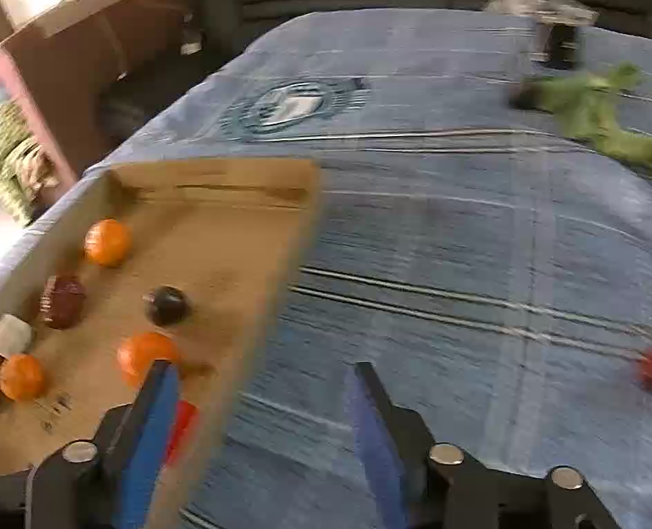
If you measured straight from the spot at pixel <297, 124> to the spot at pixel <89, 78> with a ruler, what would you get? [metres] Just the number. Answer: 1.339
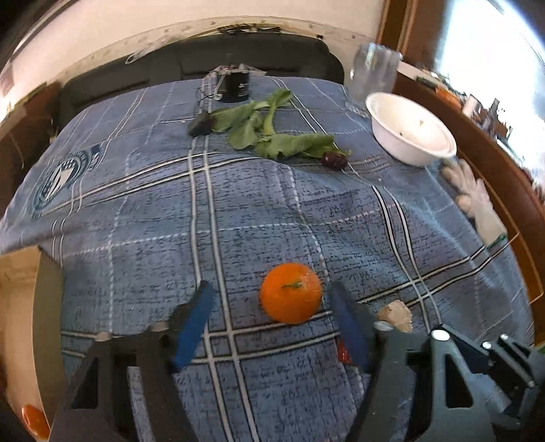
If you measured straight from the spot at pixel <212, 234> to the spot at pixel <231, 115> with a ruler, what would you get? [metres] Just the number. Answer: 0.176
